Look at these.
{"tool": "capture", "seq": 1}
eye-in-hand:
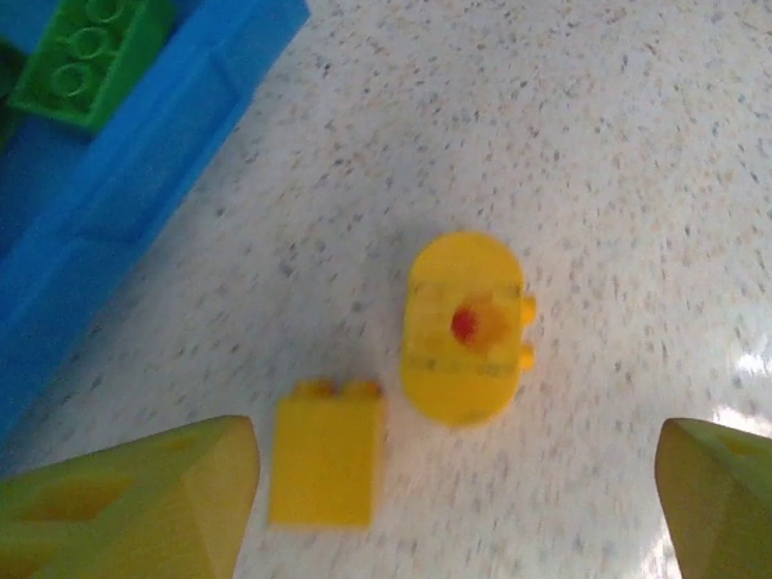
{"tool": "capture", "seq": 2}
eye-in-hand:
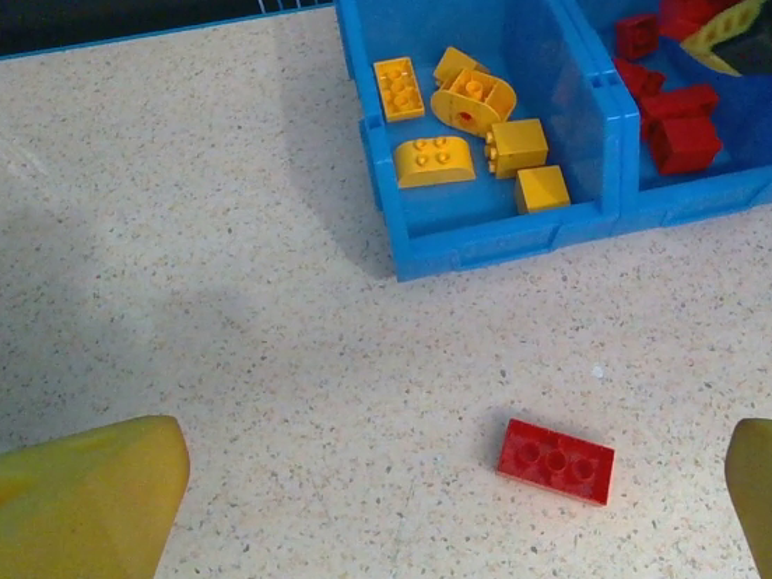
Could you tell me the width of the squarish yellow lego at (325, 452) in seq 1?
3.3 centimetres.

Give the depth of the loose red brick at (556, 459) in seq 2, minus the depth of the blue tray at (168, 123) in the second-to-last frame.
14.9 centimetres.

